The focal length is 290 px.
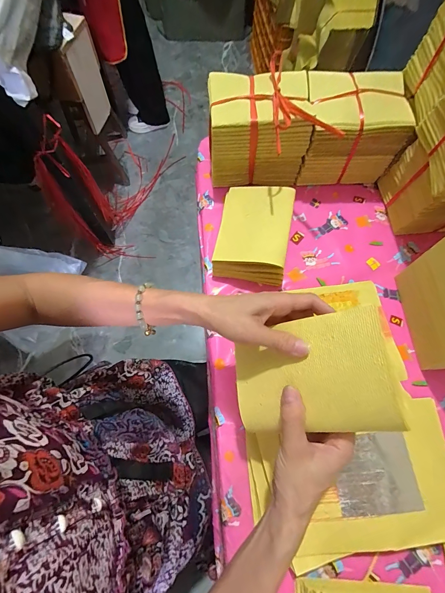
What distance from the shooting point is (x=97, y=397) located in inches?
17.72

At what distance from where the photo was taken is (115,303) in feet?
1.06

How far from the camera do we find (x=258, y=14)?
5.161ft

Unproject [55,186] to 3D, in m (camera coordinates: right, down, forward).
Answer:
(-0.635, -0.417, 1.084)

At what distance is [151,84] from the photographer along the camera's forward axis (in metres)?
1.48

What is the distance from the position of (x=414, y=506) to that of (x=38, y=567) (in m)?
0.40

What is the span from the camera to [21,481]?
0.21m

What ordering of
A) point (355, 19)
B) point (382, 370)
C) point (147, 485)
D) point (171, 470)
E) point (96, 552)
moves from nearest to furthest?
point (382, 370) → point (96, 552) → point (147, 485) → point (171, 470) → point (355, 19)

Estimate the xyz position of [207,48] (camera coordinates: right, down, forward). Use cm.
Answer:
(-9.1, -153.6, 176.7)

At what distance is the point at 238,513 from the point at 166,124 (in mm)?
1795

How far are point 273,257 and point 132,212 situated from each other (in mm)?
1175

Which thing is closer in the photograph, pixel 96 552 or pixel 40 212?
pixel 96 552

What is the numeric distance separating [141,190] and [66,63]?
0.58m

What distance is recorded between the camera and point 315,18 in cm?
113.2

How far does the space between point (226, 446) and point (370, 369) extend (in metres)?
0.25

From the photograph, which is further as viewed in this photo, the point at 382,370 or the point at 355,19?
the point at 355,19

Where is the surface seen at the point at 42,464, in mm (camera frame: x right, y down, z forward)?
(-145, 136, 231)

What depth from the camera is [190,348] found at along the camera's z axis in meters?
1.21

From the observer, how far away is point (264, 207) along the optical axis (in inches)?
19.10

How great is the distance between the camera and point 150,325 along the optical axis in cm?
34.8

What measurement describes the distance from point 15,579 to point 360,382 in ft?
0.94

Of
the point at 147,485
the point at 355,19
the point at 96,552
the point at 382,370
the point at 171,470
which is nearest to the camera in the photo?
the point at 382,370

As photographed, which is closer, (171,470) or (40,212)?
(171,470)
